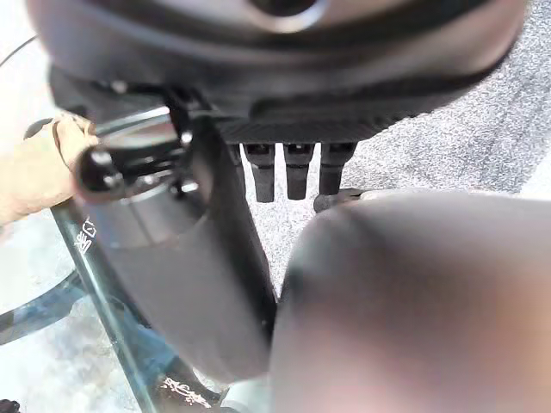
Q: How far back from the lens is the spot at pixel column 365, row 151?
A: around 575 millimetres
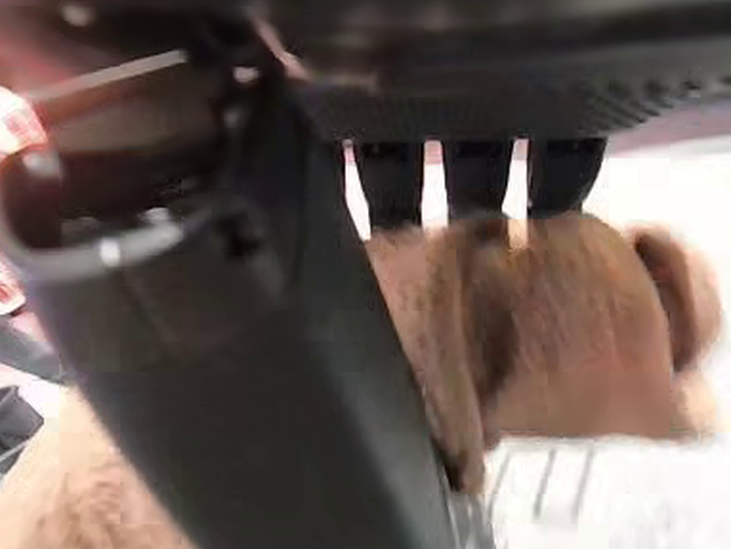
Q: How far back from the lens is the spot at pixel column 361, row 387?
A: around 80 millimetres
